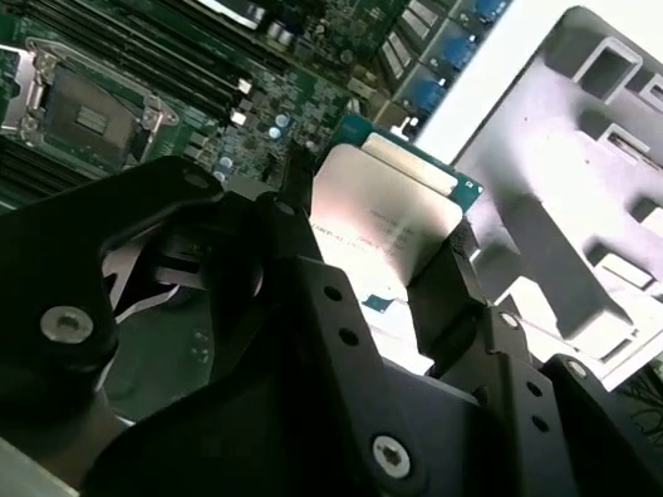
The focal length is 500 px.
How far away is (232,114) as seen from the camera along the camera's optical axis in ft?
1.017

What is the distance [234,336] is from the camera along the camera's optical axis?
9.9 cm

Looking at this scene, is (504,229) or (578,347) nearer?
(578,347)

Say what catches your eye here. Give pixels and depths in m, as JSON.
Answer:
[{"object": "cpu", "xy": [378, 219], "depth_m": 0.145}]

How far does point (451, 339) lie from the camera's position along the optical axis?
0.419 ft

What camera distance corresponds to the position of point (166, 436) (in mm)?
60

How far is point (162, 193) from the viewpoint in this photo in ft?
0.327

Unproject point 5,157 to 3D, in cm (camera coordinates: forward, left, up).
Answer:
(33.9, 22.8, 6.4)

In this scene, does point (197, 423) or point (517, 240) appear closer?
point (197, 423)

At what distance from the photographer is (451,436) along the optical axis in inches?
3.16

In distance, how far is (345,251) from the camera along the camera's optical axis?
0.147 meters

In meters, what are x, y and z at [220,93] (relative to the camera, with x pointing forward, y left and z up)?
(0.318, 0.072, 0.100)

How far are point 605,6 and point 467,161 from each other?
124 mm

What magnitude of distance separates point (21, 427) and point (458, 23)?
0.656 feet

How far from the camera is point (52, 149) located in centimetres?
33.9

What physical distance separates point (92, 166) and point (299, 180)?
266 mm

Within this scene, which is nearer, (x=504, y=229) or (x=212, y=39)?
(x=212, y=39)

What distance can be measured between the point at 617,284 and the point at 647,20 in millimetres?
207
